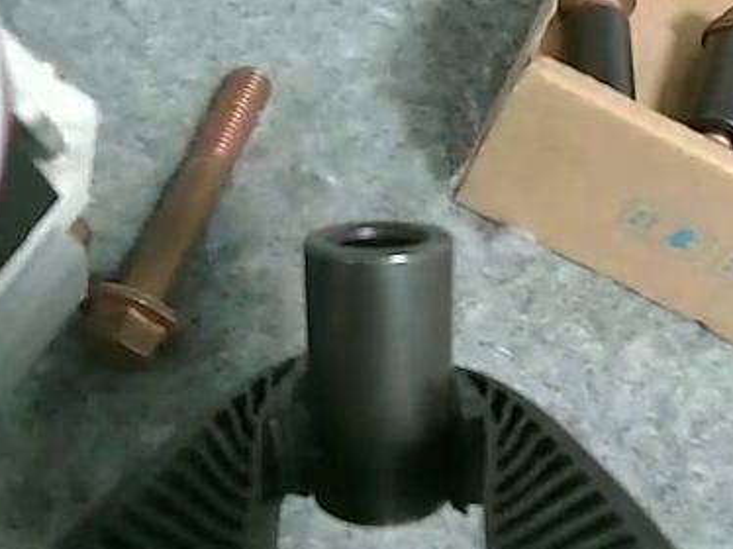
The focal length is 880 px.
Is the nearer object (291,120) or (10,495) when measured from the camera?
(10,495)

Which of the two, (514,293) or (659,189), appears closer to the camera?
(659,189)

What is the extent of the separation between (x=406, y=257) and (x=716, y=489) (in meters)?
0.110

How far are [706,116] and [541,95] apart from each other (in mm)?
73

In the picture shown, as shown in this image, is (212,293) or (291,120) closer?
(212,293)

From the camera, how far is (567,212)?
18.5 centimetres

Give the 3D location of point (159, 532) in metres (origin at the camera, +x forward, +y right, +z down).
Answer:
(0.093, -0.021, 0.026)

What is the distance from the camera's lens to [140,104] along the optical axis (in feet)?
0.639

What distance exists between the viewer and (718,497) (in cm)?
18.1

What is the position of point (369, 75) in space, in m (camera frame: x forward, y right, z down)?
(0.211, 0.001, -0.048)

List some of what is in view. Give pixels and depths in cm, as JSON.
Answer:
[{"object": "black cylindrical sleeve", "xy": [379, 306], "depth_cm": 11.0}]

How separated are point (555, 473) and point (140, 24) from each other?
14.8 cm

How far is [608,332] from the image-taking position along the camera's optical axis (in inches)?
7.60

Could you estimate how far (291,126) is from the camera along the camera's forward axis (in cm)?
20.0

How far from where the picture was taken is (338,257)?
0.362ft

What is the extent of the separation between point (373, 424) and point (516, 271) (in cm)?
8.9

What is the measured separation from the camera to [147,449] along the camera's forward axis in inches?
6.49

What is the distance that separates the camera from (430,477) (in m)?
0.118
